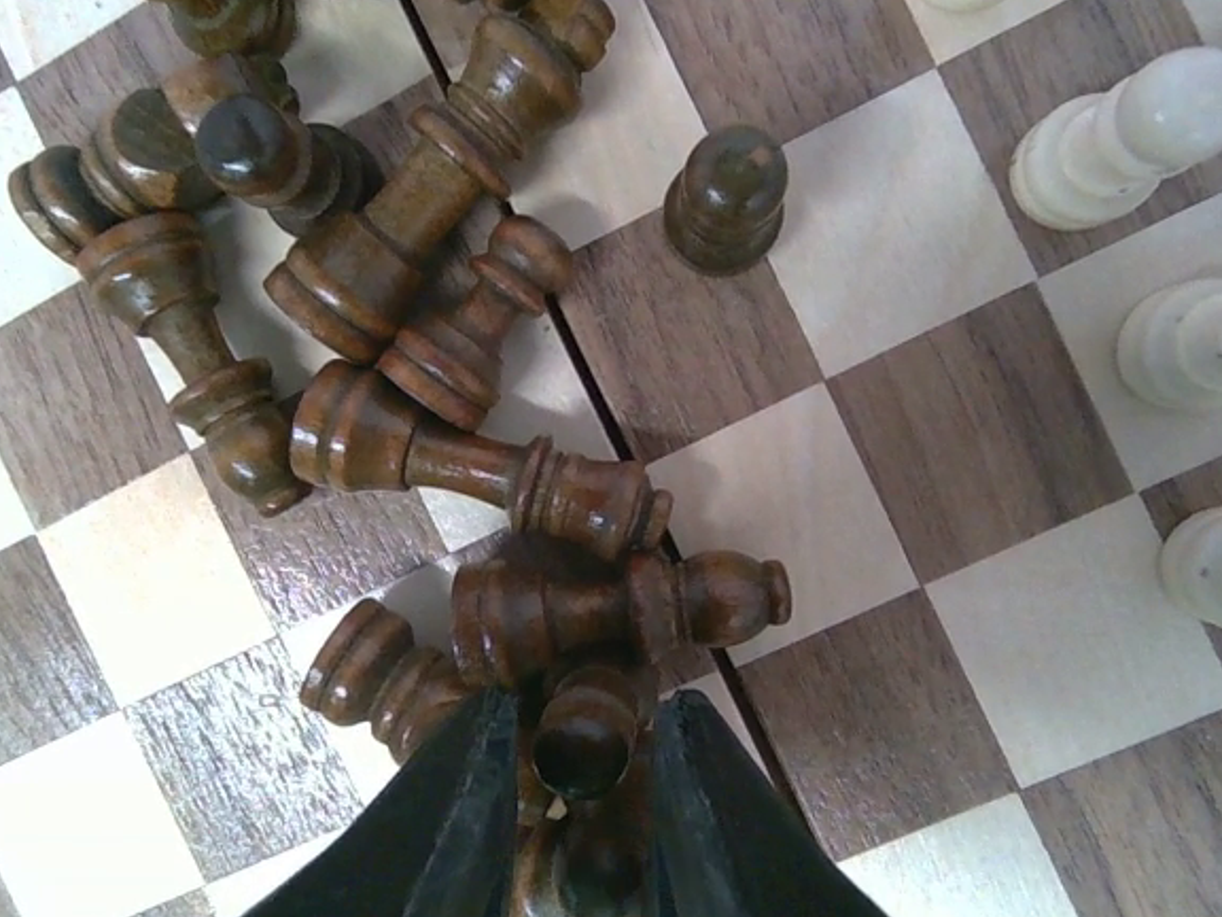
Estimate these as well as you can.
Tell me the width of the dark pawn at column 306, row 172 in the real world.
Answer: About 1.1 cm
